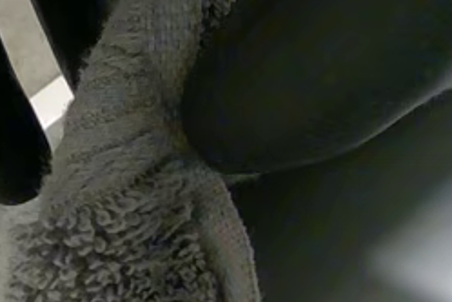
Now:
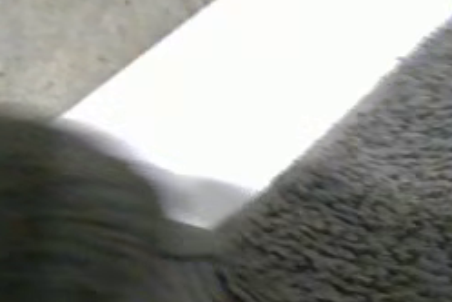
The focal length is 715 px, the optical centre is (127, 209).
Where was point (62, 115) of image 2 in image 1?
hidden
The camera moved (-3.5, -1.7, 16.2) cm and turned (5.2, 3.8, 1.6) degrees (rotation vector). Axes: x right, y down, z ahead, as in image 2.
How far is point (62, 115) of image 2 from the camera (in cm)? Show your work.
In image 1: hidden, so can't triangulate
Depth ≈ 51.7 cm
